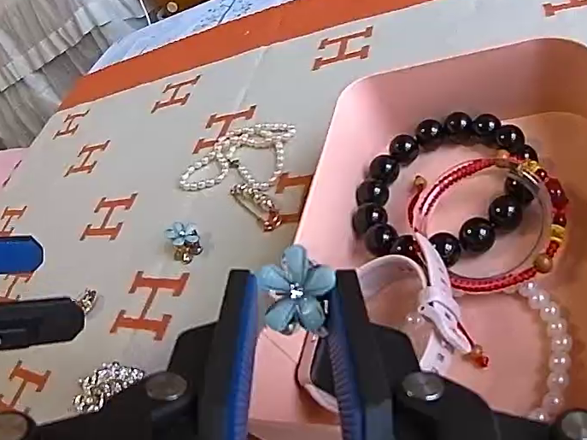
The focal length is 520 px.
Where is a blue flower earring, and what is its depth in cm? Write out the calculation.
Position in the image: (300, 286)
Endpoints: (295, 244), (295, 330)
Apparent size = 330 - 244 = 86 px
Physical size ≈ 2.1 cm
Depth = focal length * physical size / apparent size = 520 * 2.1 / 86 = 12.7 cm
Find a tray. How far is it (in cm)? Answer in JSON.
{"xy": [552, 86], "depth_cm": 23.0}
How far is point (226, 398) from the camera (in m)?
0.077
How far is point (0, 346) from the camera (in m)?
0.156
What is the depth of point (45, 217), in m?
0.431
